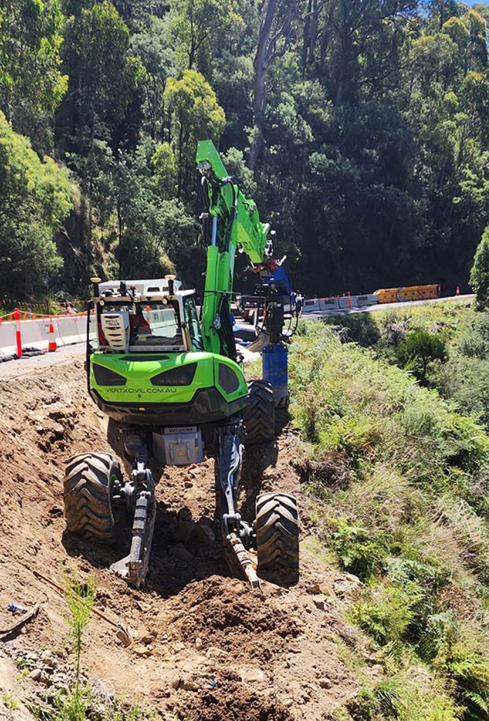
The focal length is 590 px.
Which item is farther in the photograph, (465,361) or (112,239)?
(112,239)

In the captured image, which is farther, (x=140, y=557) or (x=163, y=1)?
(x=163, y=1)

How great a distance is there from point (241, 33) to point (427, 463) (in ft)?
139

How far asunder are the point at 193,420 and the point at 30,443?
2782 millimetres

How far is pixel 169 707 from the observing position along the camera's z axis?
14.4ft

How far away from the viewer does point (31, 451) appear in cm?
844

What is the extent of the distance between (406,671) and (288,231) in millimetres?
38786

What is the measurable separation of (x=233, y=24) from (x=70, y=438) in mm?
39386

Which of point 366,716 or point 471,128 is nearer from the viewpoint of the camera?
point 366,716

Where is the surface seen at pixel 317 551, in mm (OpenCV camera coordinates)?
(1025, 2680, 8300)

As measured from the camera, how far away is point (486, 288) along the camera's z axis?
31203 millimetres

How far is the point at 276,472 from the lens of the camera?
33.7 feet

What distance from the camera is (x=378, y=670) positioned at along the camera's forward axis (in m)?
5.92

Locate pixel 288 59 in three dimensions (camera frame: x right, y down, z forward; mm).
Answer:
(3512, -23912, 47618)

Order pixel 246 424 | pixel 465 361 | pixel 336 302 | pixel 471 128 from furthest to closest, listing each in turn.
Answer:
pixel 471 128 → pixel 336 302 → pixel 465 361 → pixel 246 424

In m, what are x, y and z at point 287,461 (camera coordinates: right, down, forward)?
(0.77, 1.81, 10.61)

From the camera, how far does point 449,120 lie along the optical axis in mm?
51339

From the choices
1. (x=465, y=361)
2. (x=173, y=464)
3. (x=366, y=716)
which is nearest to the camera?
(x=366, y=716)

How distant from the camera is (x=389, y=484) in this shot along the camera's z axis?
35.0 ft

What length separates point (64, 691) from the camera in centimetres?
386

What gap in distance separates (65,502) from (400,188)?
46343 mm

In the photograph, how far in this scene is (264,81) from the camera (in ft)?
136

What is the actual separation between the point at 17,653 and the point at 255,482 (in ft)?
20.7
